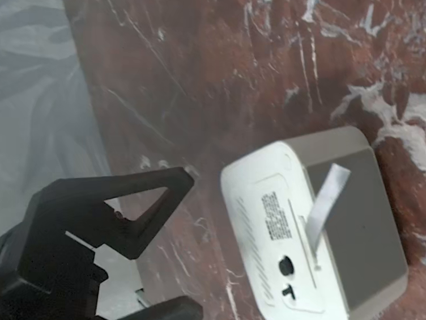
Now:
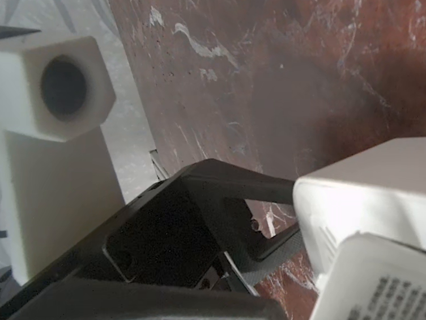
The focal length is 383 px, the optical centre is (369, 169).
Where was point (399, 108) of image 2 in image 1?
hidden
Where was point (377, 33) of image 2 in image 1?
[261, 124]
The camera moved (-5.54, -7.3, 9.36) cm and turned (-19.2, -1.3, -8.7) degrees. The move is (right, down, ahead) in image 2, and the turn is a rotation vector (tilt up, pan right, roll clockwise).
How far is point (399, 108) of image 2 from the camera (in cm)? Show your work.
In image 1: hidden, so can't triangulate
Depth ≈ 13.2 cm
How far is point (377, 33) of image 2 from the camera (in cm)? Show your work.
In image 1: (261, 124)
Lens distortion: small, but non-square pixels can throw off triangulation
Depth ≈ 12.8 cm
